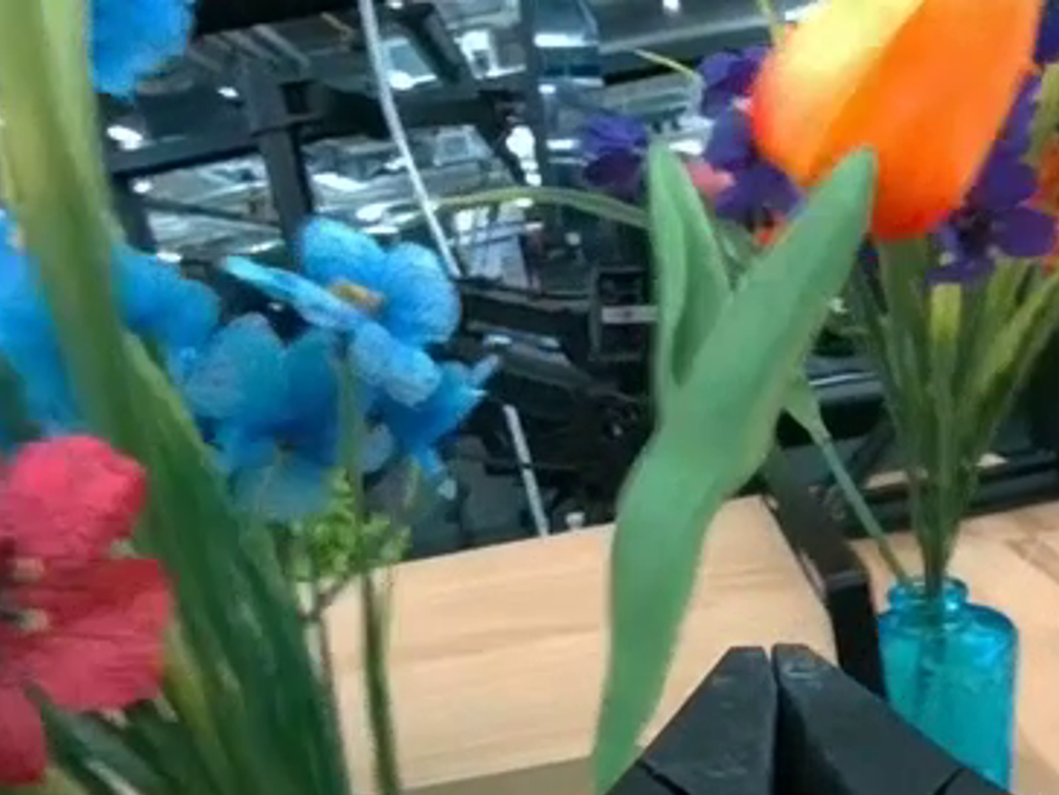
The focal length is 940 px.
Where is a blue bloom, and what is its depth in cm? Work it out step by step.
Position in the image: (260, 391)
Edges: (255, 315), (268, 518)
Apparent span = sqrt((268 - 255)**2 + (518 - 315)**2) = 203 px
True span ~ 3.6 cm
Depth = focal length * true span / apparent span = 940 * 3.6 / 203 = 16.7 cm
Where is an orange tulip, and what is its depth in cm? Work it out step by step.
Position in the image: (894, 74)
Edges: (752, 119), (1005, 119)
Apparent span = 1005 - 752 = 253 px
True span ~ 3.7 cm
Depth = focal length * true span / apparent span = 940 * 3.7 / 253 = 13.7 cm
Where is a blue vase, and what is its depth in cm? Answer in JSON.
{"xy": [946, 639], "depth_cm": 39.0}
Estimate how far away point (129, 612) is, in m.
0.099
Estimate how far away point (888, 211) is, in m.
0.137
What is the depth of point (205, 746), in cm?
11.9
